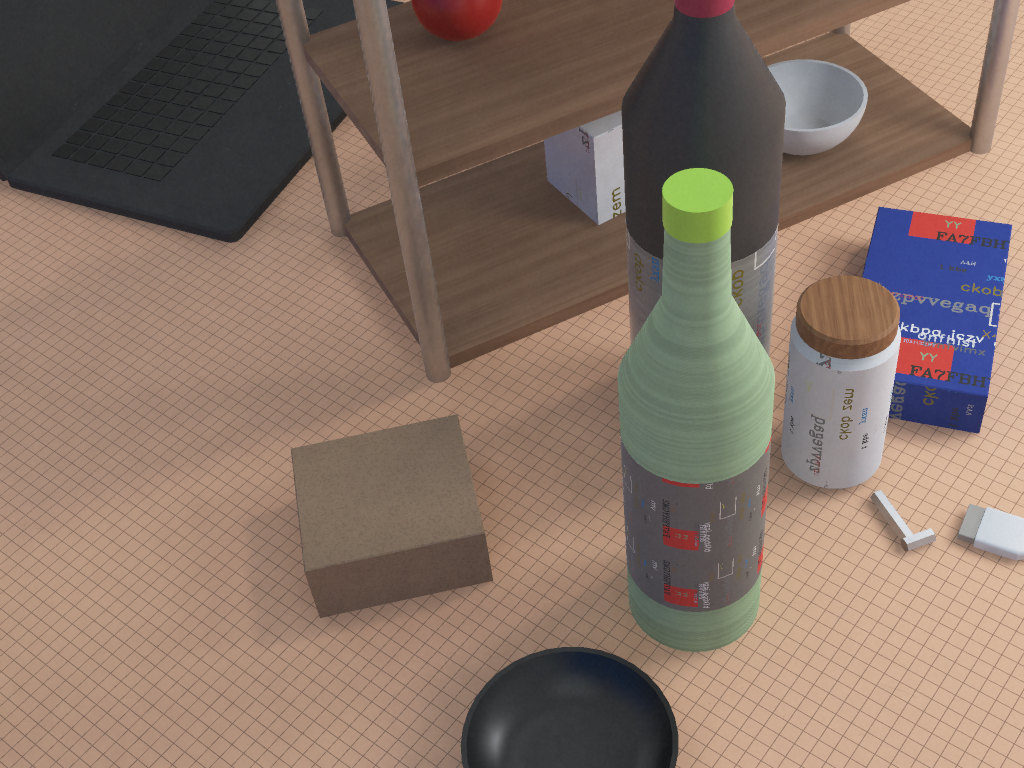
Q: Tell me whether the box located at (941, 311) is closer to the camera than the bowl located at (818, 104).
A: yes
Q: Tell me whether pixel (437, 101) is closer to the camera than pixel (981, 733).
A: no
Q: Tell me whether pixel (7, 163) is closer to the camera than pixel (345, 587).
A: no
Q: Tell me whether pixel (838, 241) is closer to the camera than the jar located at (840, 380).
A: no
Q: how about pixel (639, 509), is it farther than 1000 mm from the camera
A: no
